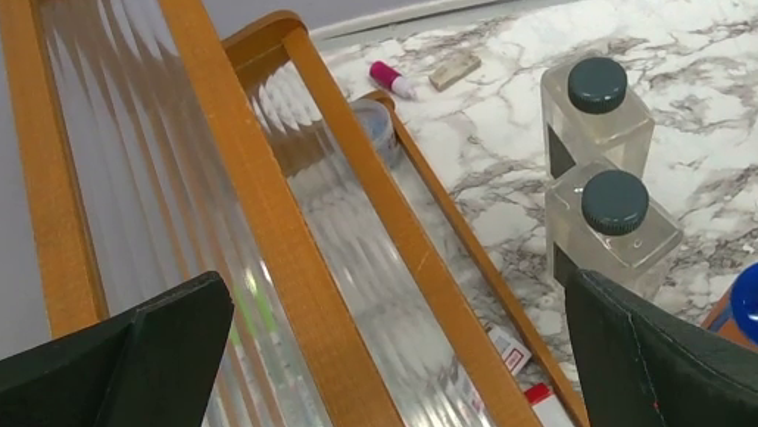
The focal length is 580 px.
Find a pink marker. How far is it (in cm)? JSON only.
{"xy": [387, 77], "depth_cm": 60.4}
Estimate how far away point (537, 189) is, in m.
0.53
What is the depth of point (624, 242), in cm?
31.9
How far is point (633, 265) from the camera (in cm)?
31.6
